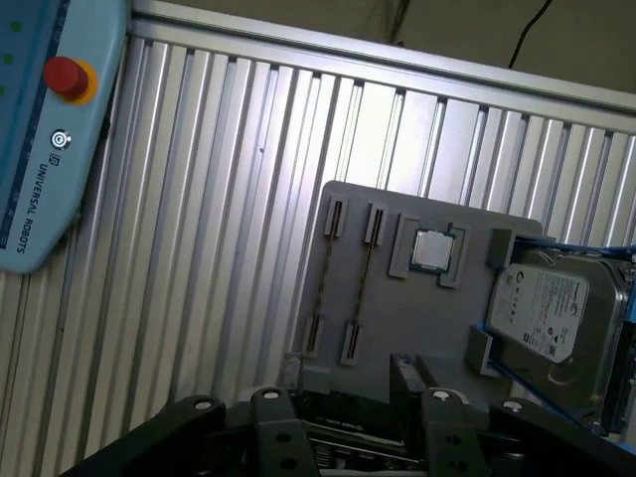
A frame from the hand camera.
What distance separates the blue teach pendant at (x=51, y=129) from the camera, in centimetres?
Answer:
33 centimetres.
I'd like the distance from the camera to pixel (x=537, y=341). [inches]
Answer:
11 inches.
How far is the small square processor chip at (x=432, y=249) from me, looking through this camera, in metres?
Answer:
0.35 metres.
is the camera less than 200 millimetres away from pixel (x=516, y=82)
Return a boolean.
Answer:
False
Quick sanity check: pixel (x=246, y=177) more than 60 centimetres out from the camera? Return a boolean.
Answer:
False
